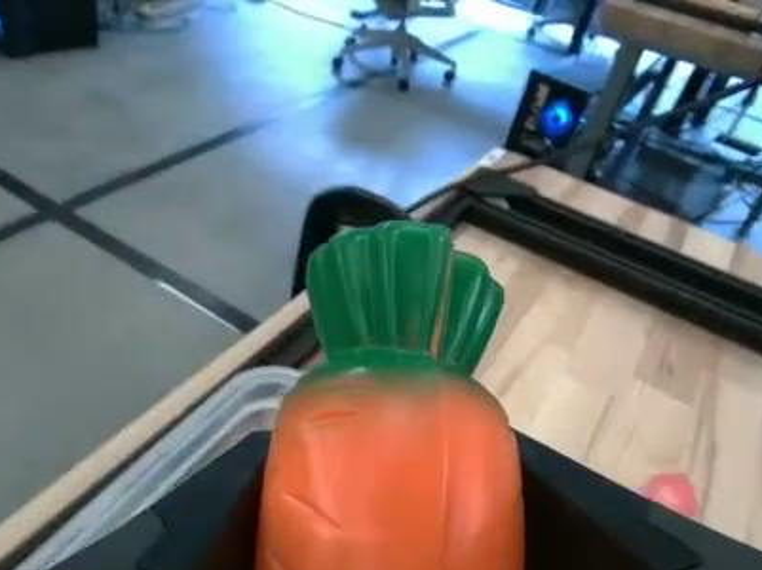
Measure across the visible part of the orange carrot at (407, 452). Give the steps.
Real size ≈ 3.5 cm
Edges: (268, 452), (517, 452)
Size in pixels = 517 - 268 = 249 px
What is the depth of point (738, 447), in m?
0.406
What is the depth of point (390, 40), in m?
3.360
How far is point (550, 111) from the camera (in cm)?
231.3
